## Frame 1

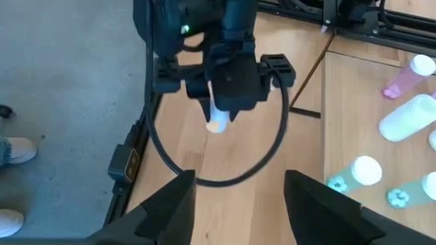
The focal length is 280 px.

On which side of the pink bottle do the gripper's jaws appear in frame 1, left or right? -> left
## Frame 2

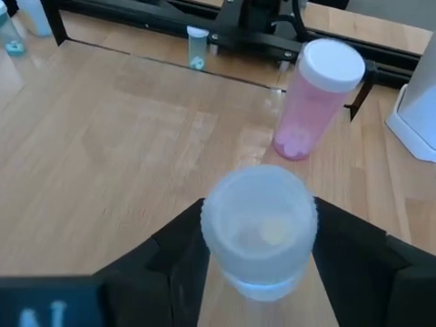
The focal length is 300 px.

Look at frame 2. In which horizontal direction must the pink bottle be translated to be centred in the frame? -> left
